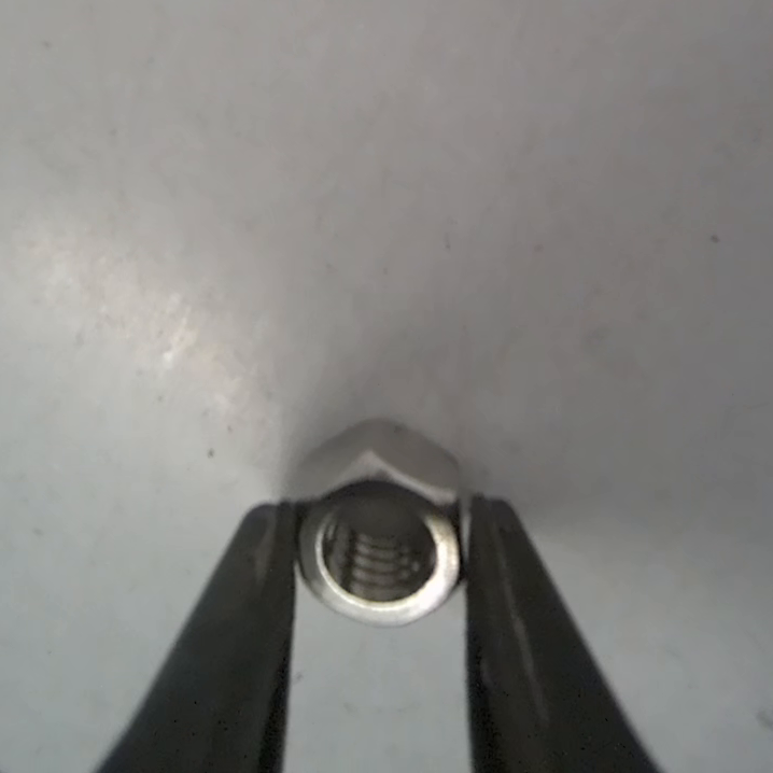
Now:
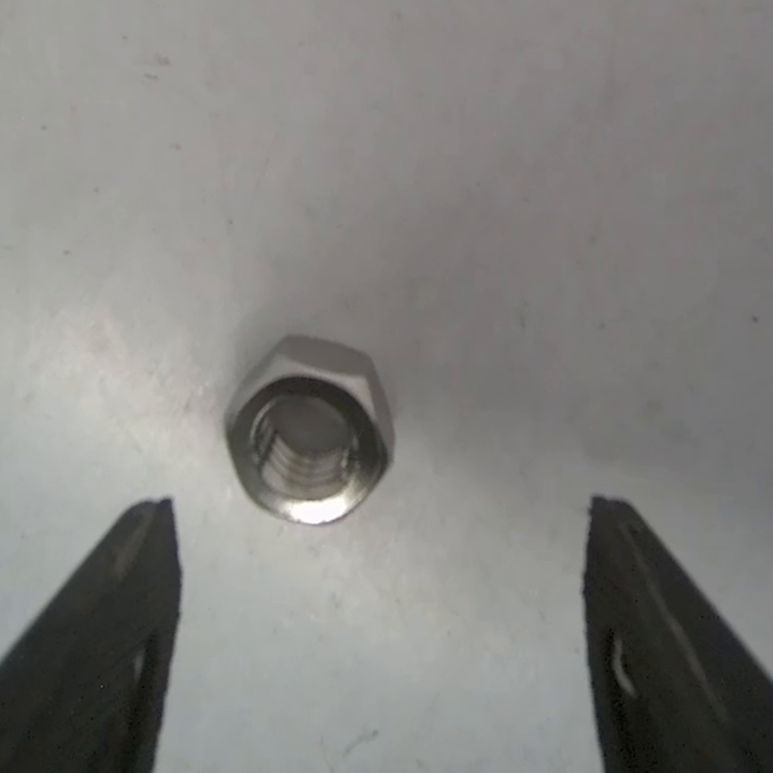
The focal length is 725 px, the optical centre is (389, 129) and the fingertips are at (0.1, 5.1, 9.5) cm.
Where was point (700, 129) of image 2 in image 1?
[655, 16]
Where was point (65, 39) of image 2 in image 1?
out of view
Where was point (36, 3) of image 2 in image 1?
out of view
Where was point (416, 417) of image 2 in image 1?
[331, 349]
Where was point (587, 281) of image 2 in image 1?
[522, 196]
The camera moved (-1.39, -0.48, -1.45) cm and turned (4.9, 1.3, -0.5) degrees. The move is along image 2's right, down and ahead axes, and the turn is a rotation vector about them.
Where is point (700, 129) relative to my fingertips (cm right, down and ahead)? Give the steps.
Match in image 1: (655, 16)
Lens distortion: small
Corrected for the turn = (655, 16) rotated by (-4.9, -1.3, 0.5) degrees = (635, 82)
Shift in x = 635 - 700 = -65 px
Pixels from centre = 635 - 389 = 246 px
Depth = (focal length * move right - pixels from centre * move ahead) / shift = (725 * (-1.39) - 246 * (-1.45)) / (-65) = (-1007.75 - (-356.7)) / (-65) = -651.05 / (-65) = 10.0 cm
Right of the camera = (x - centre x) * depth / focal length = (700 - 389) * 10.0 / 725 = 4.3 cm
Down from the camera = (y - centre y) * depth / focal length = (129 - 129) * 10.0 / 725 = 0.0 cm
From the fingertips = (right, down, depth) - fingertips = (4.3, 0.0, 10.0) - (0.1, 5.1, 9.5) = (4.2, -5.1, 0.5) cm
Between the fingers? no
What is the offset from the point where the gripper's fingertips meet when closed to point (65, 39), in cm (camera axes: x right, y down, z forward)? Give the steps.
Match in image 1: out of view, so can't triangulate
Depth by eye ~ 10.2 cm
Right of the camera = (x - centre x) * depth / focal length = (65 - 389) * 10.2 / 725 = -4.6 cm
Down from the camera = (y - centre y) * depth / focal length = (39 - 129) * 10.2 / 725 = -1.3 cm
From the fingertips = (right, down, depth) - fingertips = (-4.6, -1.3, 10.2) - (0.1, 5.1, 9.5) = (-4.7, -6.4, 0.7) cm
Between the fingers? no
